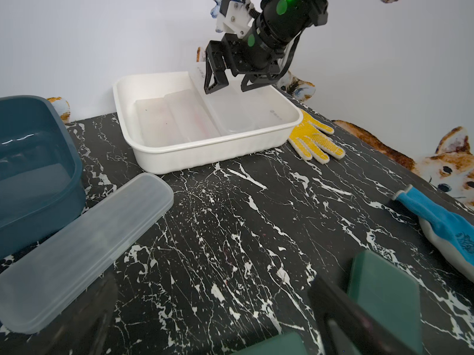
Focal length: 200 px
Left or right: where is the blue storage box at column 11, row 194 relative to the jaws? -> Left.
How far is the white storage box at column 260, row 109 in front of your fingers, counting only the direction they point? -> 39.3 cm.
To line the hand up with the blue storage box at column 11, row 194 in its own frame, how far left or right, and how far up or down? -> 29.8 cm left; 6.9 cm down.
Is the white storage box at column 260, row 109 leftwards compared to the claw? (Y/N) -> N.
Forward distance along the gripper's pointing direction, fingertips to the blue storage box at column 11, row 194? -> 18.3 cm.
